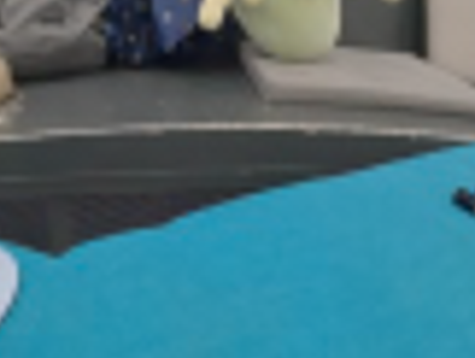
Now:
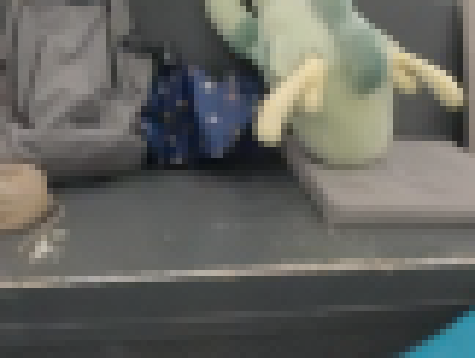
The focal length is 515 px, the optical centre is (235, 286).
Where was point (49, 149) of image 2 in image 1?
[16, 45]
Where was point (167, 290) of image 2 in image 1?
[99, 144]
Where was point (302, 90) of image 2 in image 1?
out of view
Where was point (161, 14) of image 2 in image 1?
out of view
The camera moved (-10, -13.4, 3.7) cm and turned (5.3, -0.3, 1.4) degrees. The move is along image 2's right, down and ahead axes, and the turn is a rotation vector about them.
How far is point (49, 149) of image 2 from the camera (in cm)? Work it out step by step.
Match in image 1: (16, 45)
Lens distortion: too large to triangulate
Estimated depth ~ 88.0 cm
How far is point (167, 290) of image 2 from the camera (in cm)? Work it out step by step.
Match in image 1: (99, 144)
Lens distortion: too large to triangulate
Estimated depth ~ 65.5 cm
